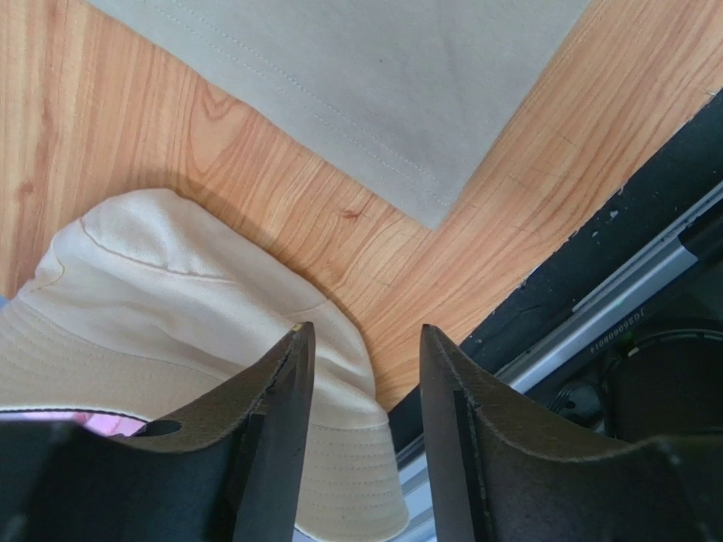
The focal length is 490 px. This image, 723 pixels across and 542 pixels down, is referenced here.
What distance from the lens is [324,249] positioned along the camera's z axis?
0.842ft

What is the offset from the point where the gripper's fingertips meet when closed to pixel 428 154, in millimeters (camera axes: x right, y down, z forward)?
(28, -71, 64)

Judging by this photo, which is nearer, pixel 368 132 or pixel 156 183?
pixel 368 132

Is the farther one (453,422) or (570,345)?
(570,345)

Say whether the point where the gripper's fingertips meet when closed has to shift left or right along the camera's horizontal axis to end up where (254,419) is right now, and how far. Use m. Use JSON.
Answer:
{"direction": "left", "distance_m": 0.019}

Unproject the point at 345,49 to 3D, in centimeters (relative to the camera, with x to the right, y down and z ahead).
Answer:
(-0.7, -8.9, 19.7)

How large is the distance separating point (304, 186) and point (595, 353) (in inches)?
6.52

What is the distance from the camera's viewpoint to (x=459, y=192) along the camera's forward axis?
219 mm

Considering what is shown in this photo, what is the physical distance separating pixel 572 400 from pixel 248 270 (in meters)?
0.18

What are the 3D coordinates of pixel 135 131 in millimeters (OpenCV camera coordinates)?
(-113, -70, 246)

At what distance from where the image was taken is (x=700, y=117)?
17.7cm

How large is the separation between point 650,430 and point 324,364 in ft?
0.50

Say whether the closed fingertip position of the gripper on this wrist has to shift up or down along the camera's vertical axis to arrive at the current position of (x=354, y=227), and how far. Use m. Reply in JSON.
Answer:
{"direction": "up", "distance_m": 0.042}

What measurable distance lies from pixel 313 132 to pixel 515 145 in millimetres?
88

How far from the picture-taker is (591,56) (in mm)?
176

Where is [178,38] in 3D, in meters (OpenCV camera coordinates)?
(-0.079, -0.101, 0.214)

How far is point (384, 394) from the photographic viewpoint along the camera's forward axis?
307 millimetres

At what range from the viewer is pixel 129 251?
9.04 inches

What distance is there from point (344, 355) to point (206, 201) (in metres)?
0.11

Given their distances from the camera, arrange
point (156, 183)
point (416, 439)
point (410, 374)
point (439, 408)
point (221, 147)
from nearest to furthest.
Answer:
point (439, 408) < point (221, 147) < point (156, 183) < point (410, 374) < point (416, 439)

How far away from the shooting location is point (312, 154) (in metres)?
0.23

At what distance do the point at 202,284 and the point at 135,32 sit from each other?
11.5 centimetres

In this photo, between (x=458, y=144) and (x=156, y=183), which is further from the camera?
(x=156, y=183)

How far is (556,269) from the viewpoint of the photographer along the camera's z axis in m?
0.23

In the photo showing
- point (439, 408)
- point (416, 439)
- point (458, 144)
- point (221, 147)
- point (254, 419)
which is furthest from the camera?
point (416, 439)

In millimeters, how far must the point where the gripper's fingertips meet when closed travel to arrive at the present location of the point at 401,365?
146

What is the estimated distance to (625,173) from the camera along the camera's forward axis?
0.20 m
